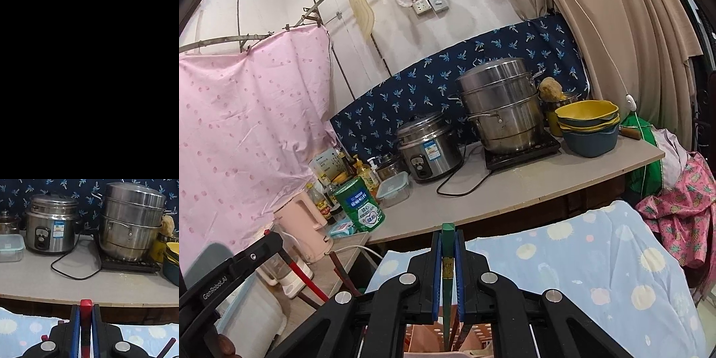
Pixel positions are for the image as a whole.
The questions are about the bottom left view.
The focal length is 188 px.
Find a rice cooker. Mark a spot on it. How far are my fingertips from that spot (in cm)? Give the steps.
Where the fingertips would meet: at (85, 309), depth ~ 13.1 cm
Rice cooker: at (51, 228), depth ~ 79.1 cm
Ahead = object depth - fingertip depth = 79.1 - 13.1 = 66.0 cm
Right of the fingertips ~ -14.4 cm
Down from the fingertips ~ -17.1 cm
Distance = sqrt(ahead**2 + right**2 + down**2) = sqrt(66.0**2 + (-14.4)**2 + (-17.1)**2) = 69.7 cm
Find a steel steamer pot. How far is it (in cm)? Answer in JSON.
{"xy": [132, 221], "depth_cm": 72.3}
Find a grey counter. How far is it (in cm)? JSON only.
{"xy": [54, 285], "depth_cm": 65.2}
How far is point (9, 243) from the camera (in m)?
0.770
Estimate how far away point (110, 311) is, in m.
0.710
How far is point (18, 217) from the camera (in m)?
0.985
